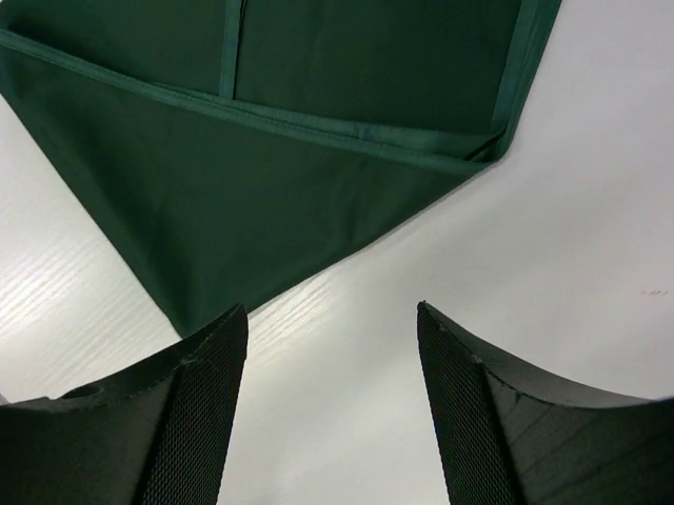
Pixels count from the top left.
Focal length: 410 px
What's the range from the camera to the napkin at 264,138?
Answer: 23.9 centimetres
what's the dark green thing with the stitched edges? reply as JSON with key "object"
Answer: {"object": "folded cloth"}
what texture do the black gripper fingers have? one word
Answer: ribbed
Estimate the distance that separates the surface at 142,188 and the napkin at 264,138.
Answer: 8.3 centimetres
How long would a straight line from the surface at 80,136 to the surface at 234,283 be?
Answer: 12.8 centimetres
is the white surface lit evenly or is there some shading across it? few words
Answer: uneven, some soft shading
